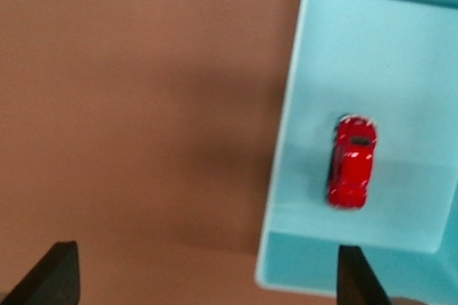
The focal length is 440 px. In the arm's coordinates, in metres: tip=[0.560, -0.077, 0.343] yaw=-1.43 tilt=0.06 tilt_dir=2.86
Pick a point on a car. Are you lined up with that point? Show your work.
Car: at (356, 133)
Where the gripper would land: (236, 96)
Offset right in the image ≈ 0.129 m
Offset up in the image ≈ -0.035 m
Image right, in the arm's axes = (cos(yaw), sin(yaw)) = (cos(-1.43), sin(-1.43)) = (0.140, -0.990)
Image up, in the arm's axes = (-sin(yaw), cos(yaw)) = (0.990, 0.140)
Move = offset right × image right + offset up × image up = 0.129 × (0.140, -0.990) + (-0.035) × (0.990, 0.140) = (-0.017, -0.133) m
Goal = tip + move = (0.560, -0.077) + (-0.017, -0.133) = (0.543, -0.210) m
Length of the move = √((-0.017)² + (-0.133)²) = 0.134 m
Lined up (within 0.02 m)? 0.134 ≥ 0.02, so no
